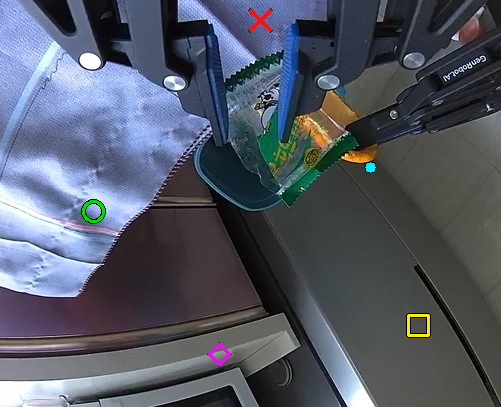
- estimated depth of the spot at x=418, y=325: 0.584 m
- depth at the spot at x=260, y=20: 0.159 m
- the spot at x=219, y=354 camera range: 0.474 m
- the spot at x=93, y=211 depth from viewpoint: 0.213 m
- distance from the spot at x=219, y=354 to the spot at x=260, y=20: 0.519 m
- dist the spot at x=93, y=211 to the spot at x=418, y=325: 0.746 m
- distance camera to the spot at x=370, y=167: 1.270 m
